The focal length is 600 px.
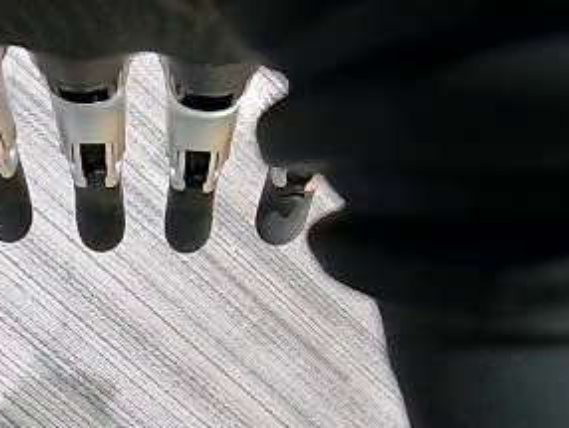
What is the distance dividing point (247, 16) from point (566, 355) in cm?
4.0

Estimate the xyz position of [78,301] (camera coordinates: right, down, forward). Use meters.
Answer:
(-0.203, 0.084, 0.571)

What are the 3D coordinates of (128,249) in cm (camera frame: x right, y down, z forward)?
(-16.0, 3.5, 61.1)

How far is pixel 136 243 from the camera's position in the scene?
0.617 m

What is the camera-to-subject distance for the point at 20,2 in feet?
0.268

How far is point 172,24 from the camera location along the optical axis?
8.8cm

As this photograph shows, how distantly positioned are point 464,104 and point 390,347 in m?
0.023

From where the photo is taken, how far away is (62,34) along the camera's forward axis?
89mm

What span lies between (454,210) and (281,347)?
624mm

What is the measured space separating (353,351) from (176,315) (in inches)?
8.49

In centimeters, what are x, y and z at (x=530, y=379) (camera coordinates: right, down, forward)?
(1.9, 1.3, 4.9)

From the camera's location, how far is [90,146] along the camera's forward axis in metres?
0.159

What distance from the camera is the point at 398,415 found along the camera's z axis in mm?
704

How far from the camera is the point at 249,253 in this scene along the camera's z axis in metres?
0.675

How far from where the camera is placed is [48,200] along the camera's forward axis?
589 millimetres

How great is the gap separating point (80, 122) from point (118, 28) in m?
0.065

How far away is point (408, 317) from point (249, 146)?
66.6cm

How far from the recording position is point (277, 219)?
15.5 centimetres
